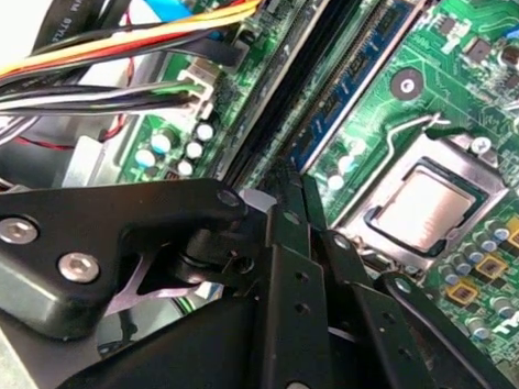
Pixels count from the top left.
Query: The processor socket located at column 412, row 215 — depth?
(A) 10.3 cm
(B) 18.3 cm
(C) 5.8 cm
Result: (B) 18.3 cm
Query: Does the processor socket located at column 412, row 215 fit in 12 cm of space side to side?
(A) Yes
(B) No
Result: (A) Yes
